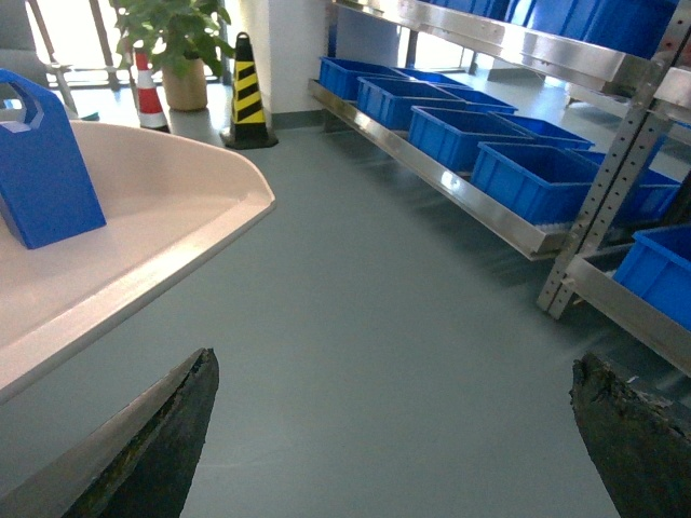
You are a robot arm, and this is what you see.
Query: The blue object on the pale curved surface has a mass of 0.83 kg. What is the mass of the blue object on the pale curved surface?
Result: Its mass is 0.83 kg.
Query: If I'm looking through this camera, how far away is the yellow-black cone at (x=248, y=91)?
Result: 2.46 meters.
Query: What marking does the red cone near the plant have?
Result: Red and white bands
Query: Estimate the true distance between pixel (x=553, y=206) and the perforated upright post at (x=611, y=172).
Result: 0.21 meters.
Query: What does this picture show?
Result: An indoor space with a grey floor, metal shelves of blue bins on the right, a pale curved surface holding a blue object on the left, and traffic cones and a potted plant in the background.
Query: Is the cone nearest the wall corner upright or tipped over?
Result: Upright
